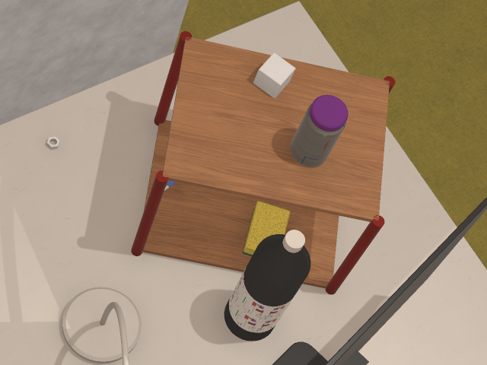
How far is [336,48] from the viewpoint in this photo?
3335mm

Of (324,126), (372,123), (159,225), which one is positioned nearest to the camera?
(324,126)

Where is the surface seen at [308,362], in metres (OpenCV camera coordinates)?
(0.107, 0.296, 2.203)

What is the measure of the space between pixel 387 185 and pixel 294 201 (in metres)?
0.415

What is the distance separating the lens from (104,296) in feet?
7.125

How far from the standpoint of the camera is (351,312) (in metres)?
2.271

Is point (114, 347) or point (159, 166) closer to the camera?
point (114, 347)

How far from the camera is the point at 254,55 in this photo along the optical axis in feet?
6.999

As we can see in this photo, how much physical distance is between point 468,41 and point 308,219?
1273 millimetres

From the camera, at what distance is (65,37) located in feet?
9.237

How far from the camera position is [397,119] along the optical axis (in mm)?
3278

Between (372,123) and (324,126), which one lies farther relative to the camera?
(372,123)

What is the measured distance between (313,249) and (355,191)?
0.267 meters

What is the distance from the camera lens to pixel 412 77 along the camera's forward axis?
3.343 m

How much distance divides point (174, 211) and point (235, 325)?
23.2 cm

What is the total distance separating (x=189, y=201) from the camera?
2.292m

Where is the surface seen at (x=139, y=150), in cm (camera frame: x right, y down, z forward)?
(-18.0, -5.5, 232.7)
